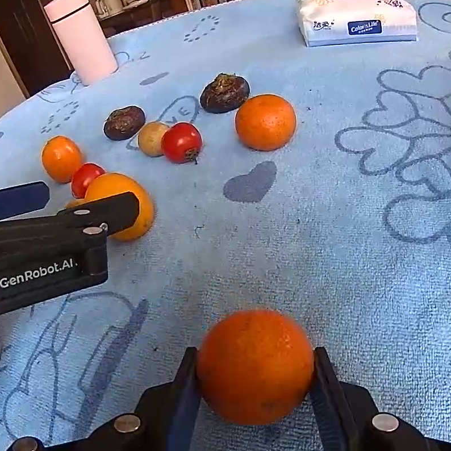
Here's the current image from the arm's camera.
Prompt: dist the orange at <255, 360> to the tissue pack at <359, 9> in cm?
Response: 36.3

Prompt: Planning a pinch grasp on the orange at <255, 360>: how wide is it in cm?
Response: 3.6

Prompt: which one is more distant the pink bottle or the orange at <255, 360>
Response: pink bottle

